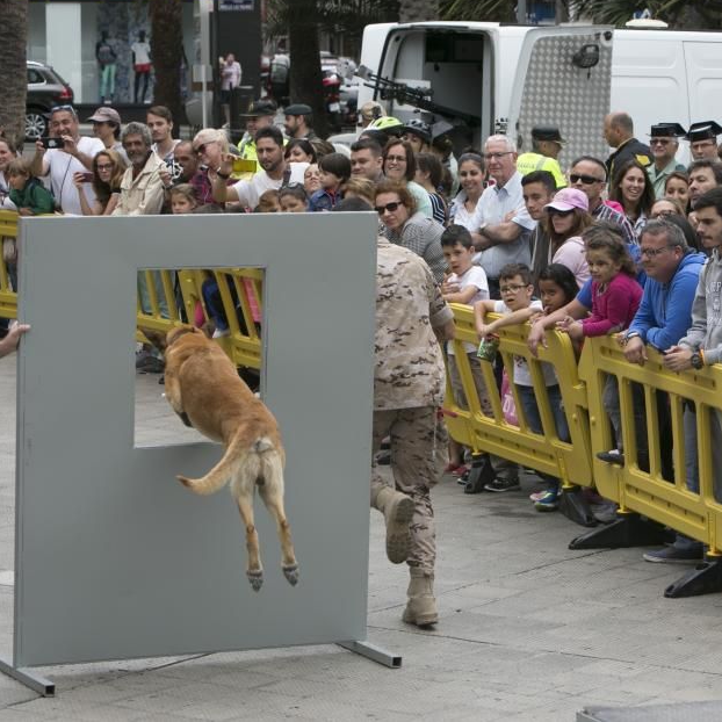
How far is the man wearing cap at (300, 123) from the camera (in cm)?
1632.8
